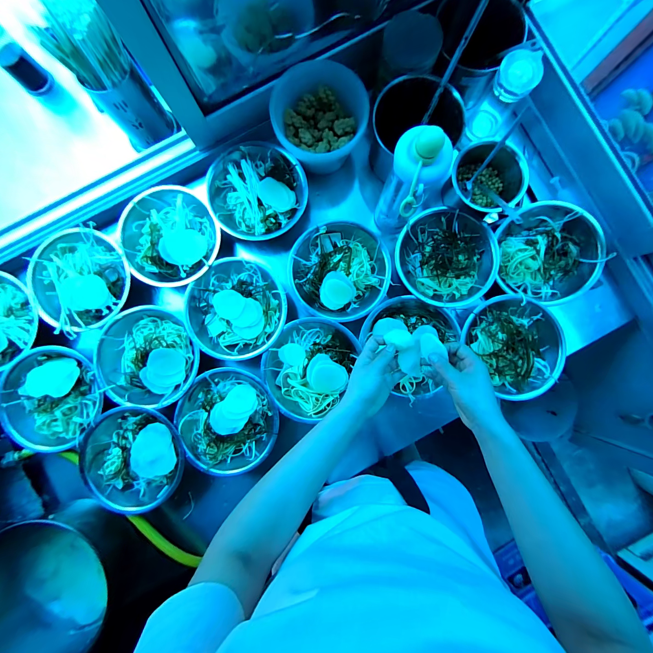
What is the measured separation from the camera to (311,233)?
56.1 centimetres

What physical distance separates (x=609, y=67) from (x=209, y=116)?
1.667 meters

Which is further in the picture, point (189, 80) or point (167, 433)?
point (167, 433)

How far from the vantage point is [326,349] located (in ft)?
1.818

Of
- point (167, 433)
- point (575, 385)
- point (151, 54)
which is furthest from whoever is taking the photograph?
point (575, 385)

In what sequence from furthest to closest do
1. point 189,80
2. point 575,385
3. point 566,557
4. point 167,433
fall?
point 575,385 → point 167,433 → point 189,80 → point 566,557

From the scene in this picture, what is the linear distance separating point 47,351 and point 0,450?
22.6 centimetres

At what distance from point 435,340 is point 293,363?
0.264m

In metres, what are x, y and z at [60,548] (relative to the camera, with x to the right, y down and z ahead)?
(-0.512, 0.427, 0.577)

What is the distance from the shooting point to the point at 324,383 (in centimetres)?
55.4

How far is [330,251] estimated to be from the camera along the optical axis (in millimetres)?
569

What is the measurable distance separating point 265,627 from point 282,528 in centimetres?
15.5

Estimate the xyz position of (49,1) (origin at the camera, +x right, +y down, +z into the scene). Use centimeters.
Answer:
(-41.0, -48.1, 43.7)

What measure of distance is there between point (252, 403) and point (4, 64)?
2.930ft

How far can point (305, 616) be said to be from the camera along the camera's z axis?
193mm

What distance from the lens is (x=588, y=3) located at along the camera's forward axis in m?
1.290

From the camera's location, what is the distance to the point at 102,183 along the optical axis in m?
0.635

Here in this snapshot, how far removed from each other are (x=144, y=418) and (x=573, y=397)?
1184 millimetres

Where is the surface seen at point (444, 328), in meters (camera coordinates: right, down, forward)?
(0.221, 0.003, 0.555)

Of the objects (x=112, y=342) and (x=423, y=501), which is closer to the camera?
(x=423, y=501)

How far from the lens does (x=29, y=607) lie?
540mm

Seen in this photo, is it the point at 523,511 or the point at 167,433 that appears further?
the point at 167,433

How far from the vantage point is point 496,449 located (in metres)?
0.359
